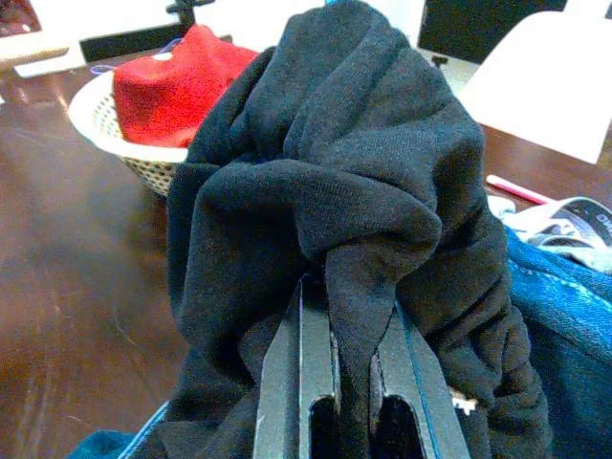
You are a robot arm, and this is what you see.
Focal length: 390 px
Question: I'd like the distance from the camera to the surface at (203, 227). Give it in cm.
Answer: 9.4 cm

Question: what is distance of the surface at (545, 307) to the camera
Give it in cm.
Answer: 16.4 cm

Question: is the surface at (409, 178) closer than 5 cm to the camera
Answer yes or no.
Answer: no

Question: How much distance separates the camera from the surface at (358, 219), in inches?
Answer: 3.0 in

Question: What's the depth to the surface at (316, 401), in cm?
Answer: 6.3 cm

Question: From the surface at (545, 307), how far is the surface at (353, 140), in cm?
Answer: 13.4 cm

